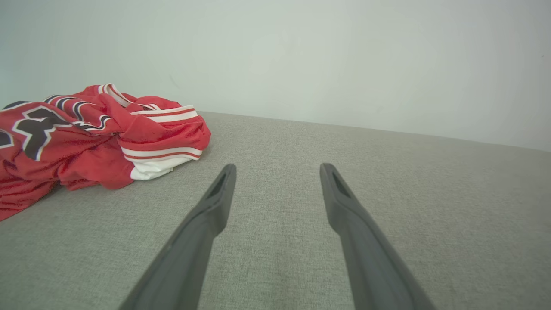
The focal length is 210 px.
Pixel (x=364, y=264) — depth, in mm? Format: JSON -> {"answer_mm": 64}
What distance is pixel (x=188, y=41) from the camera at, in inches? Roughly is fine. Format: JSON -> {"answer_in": 21}
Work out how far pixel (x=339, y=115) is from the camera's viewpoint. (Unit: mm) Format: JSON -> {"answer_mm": 608}
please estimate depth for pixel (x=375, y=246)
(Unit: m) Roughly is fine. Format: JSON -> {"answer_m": 0.07}
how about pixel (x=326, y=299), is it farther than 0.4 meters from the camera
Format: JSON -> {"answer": false}
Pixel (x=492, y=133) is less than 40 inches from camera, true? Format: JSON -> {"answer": true}
